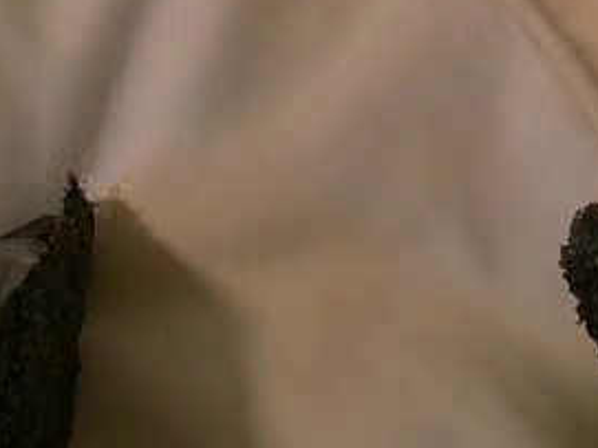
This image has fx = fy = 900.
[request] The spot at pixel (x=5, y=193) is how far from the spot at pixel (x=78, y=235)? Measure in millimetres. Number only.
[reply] 12
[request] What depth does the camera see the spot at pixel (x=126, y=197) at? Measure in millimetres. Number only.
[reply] 109
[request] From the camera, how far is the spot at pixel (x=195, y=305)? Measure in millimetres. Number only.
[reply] 106
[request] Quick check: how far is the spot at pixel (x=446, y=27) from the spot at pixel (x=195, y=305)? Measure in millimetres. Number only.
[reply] 49
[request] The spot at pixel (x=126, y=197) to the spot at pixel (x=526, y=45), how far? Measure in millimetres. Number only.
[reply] 56
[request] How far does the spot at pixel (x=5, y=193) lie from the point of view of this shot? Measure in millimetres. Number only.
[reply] 106
